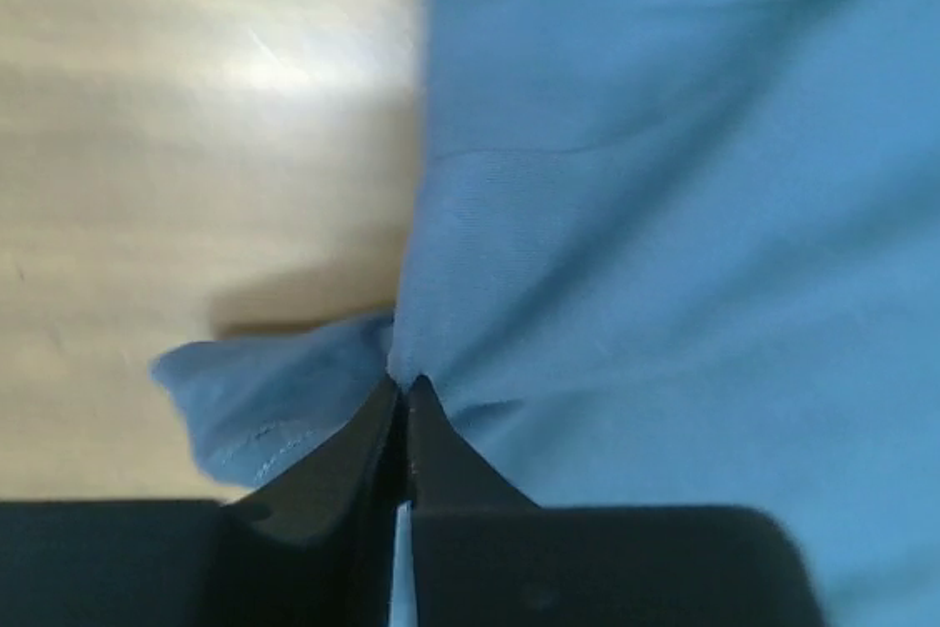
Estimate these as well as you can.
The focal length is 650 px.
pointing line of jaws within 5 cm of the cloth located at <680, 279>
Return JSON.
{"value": false}
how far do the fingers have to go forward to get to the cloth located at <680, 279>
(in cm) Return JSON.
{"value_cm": 5.9}
